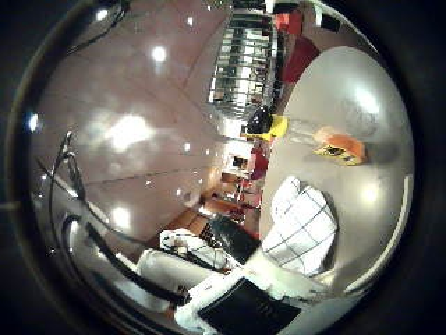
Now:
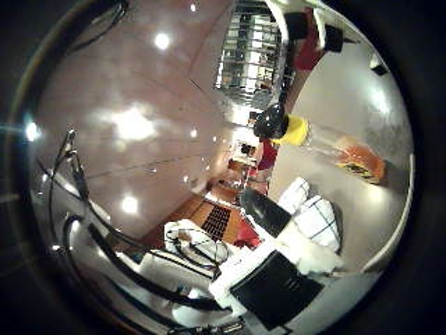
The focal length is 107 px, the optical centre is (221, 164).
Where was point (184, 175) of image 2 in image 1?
[178, 188]
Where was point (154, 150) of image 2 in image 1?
[149, 160]
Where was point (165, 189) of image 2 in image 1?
[158, 201]
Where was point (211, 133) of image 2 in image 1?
[204, 146]
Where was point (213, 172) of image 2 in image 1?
[207, 185]
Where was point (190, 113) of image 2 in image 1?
[184, 126]
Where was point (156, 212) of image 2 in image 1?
[152, 225]
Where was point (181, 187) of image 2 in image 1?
[175, 200]
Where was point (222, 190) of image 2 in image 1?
[215, 203]
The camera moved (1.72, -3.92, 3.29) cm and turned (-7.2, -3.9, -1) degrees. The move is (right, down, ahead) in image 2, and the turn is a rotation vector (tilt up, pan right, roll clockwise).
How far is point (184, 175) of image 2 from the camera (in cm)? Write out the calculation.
In image 1: (178, 188)
Lens distortion: small
Corrected for the turn = (178, 188) rotated by (7.2, 3.9, 1) degrees = (187, 173)
Shift in x = 187 - 184 = 3 px, too small to triangulate
Estimated depth ~ 325.5 cm
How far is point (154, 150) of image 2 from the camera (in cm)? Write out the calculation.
In image 1: (149, 160)
Lens distortion: too large to triangulate
Estimated depth ~ 207.7 cm
